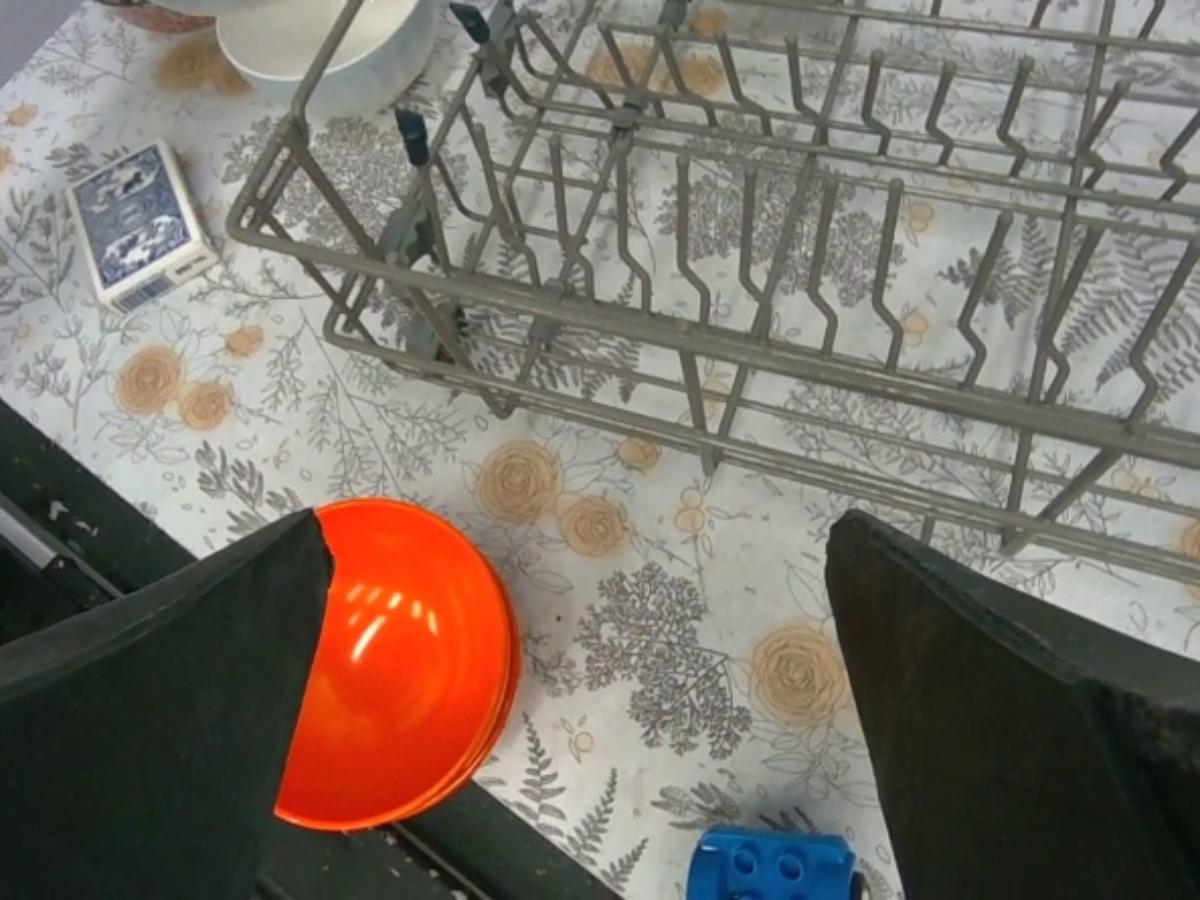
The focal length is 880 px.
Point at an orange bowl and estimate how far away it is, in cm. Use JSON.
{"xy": [411, 672], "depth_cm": 32.8}
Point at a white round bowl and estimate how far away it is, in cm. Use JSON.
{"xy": [270, 35], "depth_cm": 46.8}
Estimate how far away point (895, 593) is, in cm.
11.7
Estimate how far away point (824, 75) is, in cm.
45.3
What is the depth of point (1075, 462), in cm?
35.7
